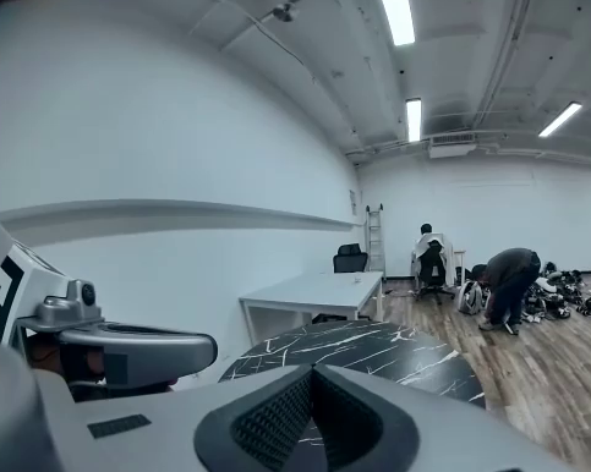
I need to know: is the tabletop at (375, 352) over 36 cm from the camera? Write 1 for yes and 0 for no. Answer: 1
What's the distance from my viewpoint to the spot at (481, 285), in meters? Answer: About 1.790 m
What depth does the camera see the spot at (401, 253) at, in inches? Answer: About 155.6 in
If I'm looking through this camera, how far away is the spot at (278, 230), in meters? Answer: About 2.007 m
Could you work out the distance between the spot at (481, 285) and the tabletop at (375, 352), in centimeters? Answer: About 266.5 cm
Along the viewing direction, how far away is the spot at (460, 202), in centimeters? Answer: About 320.9 cm
